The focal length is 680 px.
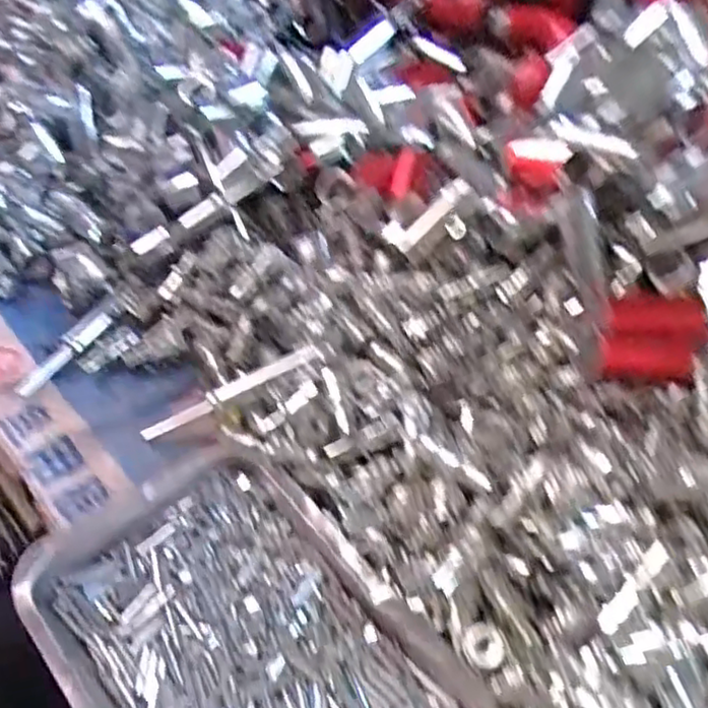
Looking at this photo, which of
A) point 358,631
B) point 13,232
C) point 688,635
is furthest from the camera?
point 13,232

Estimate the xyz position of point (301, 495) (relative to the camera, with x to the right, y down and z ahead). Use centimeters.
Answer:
(-3.6, 9.3, 43.6)

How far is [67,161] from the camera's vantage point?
23.59 inches

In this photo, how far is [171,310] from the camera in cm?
55.9

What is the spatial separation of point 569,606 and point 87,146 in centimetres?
55.3

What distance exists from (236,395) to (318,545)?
0.444 ft

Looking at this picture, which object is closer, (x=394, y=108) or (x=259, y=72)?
(x=259, y=72)

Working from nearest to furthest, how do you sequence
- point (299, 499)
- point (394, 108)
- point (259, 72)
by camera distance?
point (299, 499) → point (259, 72) → point (394, 108)

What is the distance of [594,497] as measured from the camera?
0.39 metres

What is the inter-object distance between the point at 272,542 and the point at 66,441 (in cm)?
18.1

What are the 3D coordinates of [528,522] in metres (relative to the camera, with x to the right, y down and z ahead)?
(0.096, 0.097, 0.392)

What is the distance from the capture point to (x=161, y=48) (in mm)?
659

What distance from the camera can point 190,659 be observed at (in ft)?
1.20

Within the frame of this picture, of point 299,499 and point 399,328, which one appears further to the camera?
point 399,328

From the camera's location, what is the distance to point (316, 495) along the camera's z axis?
1.438ft

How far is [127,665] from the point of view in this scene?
1.182ft

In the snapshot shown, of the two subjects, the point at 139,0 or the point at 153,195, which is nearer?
the point at 153,195

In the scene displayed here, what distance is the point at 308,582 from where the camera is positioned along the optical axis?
0.40 meters

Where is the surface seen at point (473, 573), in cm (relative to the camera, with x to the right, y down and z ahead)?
(6.6, 12.7, 38.8)

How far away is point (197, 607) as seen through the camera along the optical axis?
38.8 cm

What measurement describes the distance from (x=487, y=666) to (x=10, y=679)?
0.46 m

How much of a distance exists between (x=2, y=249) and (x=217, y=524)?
330 mm

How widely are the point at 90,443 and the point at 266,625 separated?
0.20 metres
